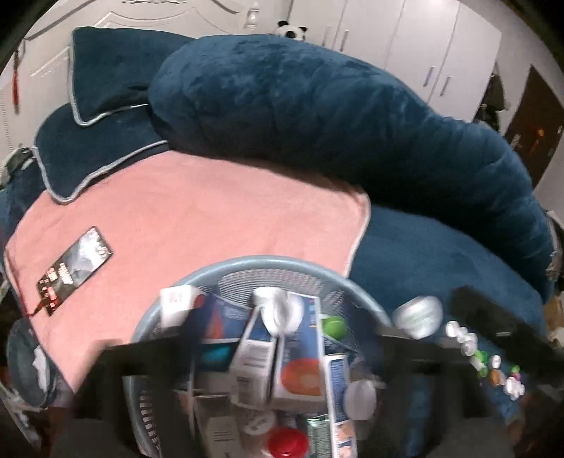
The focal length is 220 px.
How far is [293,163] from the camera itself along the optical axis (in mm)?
472

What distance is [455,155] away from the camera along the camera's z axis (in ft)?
1.086

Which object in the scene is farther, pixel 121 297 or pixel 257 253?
pixel 257 253

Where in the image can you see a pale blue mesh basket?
(282, 263)

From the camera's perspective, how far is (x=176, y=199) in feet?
1.150

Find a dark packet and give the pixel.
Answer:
[74,264]

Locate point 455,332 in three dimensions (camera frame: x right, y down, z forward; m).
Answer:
(0.294, 0.167, 0.250)

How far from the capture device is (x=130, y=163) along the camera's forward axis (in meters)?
0.366

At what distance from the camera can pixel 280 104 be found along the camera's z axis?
0.376 metres

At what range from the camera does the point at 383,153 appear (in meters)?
0.375

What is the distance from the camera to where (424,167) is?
1.202 feet

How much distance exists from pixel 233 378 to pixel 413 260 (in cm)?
40.1

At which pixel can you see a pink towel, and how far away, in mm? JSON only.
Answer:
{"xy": [211, 218], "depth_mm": 340}

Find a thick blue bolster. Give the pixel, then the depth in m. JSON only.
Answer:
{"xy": [317, 112], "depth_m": 0.369}

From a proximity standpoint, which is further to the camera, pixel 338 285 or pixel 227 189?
pixel 227 189

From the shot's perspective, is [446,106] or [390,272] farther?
[446,106]

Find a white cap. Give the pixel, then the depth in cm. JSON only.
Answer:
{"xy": [278, 312], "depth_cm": 19.3}

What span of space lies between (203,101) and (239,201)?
0.811ft

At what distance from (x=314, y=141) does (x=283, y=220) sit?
17.1 cm

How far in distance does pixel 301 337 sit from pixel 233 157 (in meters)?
0.430

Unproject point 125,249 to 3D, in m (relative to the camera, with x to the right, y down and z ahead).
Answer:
(-0.229, 0.024, 0.260)

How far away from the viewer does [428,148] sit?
340mm
